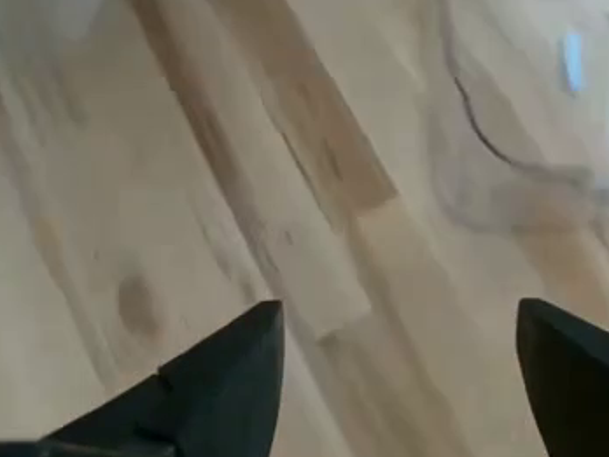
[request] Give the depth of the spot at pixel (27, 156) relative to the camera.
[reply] 33 centimetres
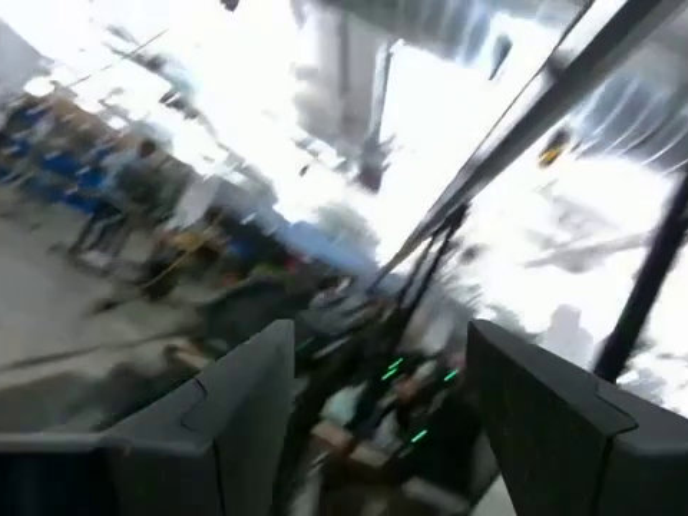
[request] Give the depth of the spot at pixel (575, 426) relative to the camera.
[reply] 7 centimetres
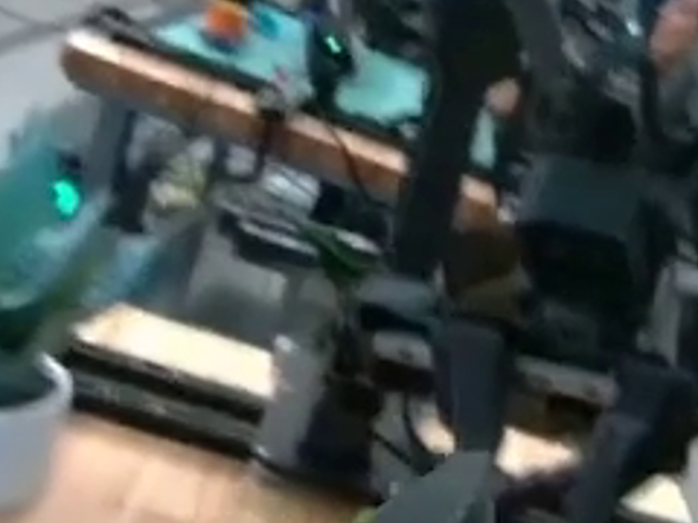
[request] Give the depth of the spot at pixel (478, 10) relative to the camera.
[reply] 66 centimetres
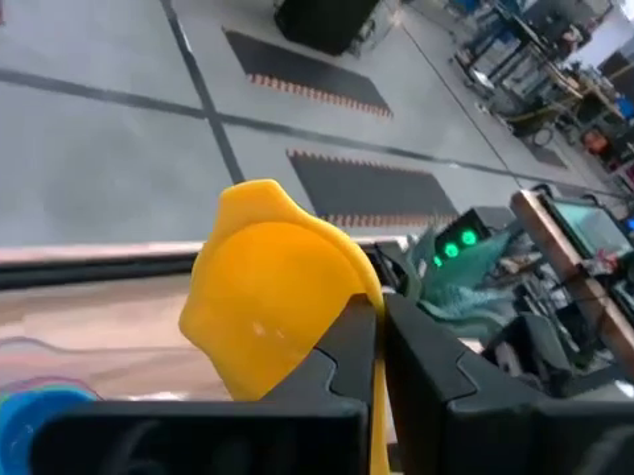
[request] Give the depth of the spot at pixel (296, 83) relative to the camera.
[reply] 289 centimetres
